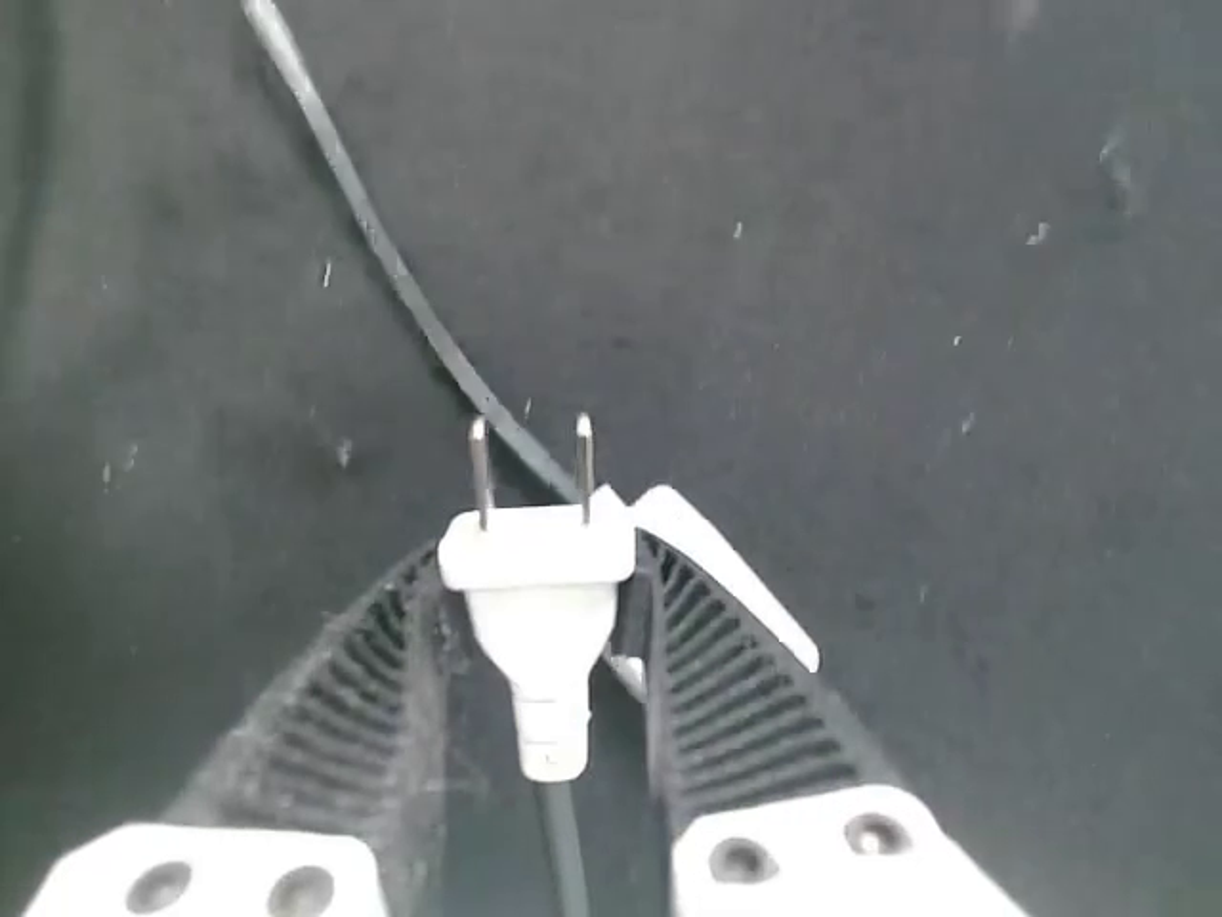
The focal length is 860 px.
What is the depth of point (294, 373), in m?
0.182
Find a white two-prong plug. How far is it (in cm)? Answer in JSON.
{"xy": [541, 572], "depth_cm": 11.1}
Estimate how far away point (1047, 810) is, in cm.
20.4
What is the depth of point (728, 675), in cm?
9.7
